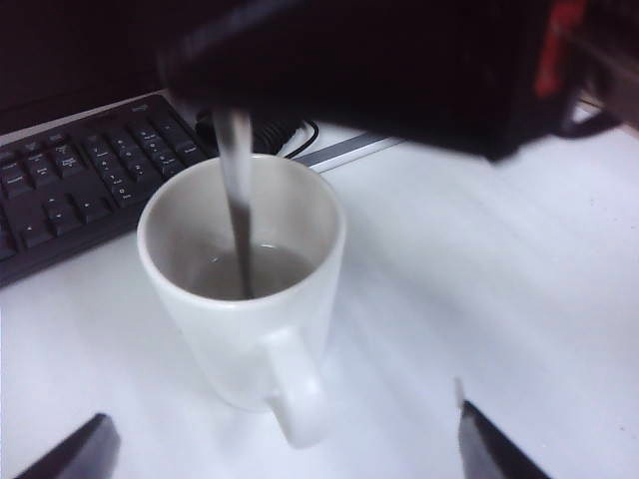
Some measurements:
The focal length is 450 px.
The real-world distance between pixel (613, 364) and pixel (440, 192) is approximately 17.4 cm.
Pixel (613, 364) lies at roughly 28.1 cm from the camera.
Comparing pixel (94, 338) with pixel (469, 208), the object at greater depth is pixel (469, 208).
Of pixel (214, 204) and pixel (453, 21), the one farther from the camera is pixel (214, 204).
